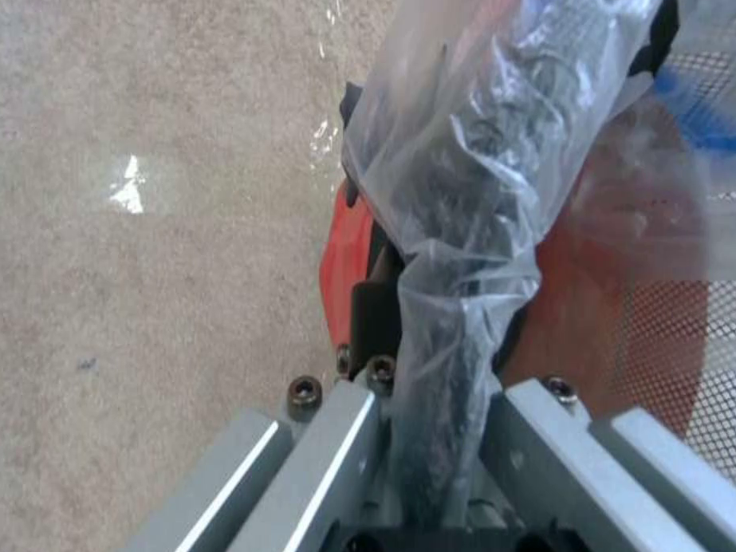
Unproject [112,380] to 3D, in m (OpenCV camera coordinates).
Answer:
(-0.235, 0.072, 0.355)

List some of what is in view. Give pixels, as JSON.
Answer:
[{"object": "clear plastic bag", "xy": [478, 170]}]

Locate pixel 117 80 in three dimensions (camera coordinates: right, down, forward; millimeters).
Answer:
(-240, -141, 369)

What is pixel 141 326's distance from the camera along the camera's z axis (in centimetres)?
36.5

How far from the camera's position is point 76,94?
358 millimetres

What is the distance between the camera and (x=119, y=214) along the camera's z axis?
36.5cm

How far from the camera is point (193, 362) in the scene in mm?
376

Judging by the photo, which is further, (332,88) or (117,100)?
(332,88)

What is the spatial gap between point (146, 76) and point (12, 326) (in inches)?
8.19

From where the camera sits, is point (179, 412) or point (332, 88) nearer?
point (179, 412)

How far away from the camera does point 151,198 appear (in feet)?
1.23

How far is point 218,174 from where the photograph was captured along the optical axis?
39.4 cm

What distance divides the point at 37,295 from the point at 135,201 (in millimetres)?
103

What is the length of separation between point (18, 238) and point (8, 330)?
0.202ft

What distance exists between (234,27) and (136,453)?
0.33 m

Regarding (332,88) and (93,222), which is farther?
(332,88)

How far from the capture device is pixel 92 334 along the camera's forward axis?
35.4 cm

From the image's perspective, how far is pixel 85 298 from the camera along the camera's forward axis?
35.4 centimetres
